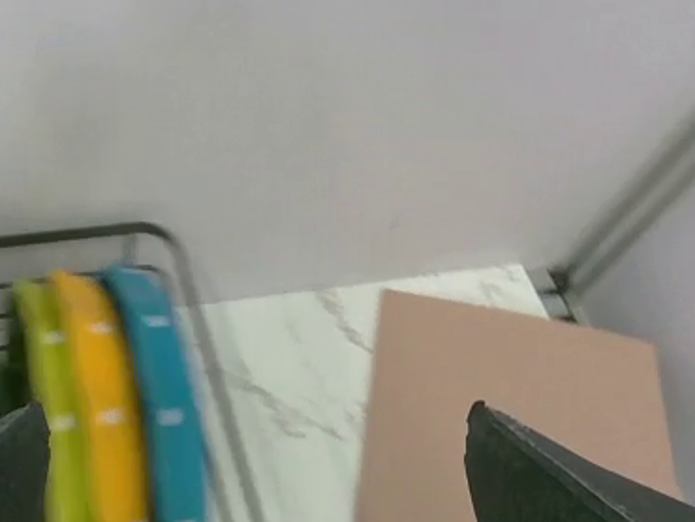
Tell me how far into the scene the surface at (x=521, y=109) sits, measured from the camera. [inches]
Maybe 19.8 in.

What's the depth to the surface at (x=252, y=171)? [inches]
I'd say 18.3 in.

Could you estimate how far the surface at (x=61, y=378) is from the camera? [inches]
Somewhere near 12.2 in.

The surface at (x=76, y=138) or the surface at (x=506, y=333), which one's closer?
That's the surface at (x=76, y=138).

